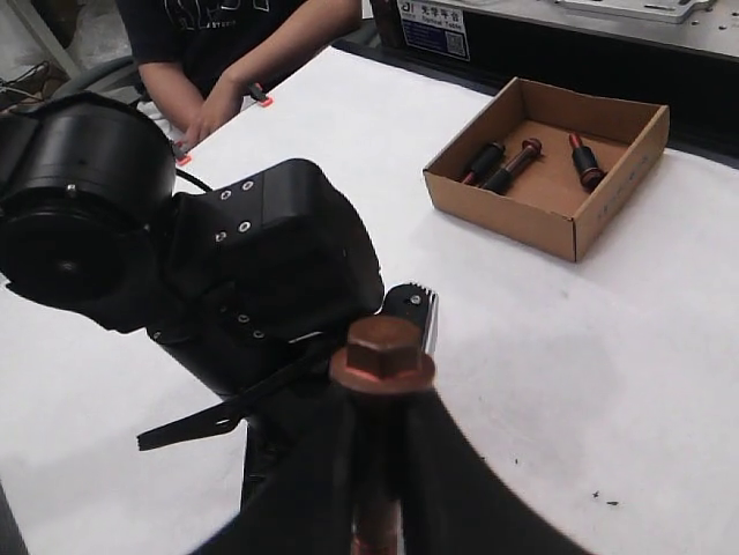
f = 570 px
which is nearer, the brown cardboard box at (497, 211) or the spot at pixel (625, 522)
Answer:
the spot at pixel (625, 522)
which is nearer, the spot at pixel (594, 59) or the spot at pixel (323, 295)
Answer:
the spot at pixel (323, 295)
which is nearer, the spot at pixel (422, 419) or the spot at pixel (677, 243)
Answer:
the spot at pixel (422, 419)
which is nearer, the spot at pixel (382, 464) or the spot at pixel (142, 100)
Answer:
the spot at pixel (382, 464)
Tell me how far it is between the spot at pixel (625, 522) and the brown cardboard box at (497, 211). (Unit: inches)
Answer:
9.3 in
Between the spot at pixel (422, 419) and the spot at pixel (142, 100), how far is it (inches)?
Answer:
45.8 in
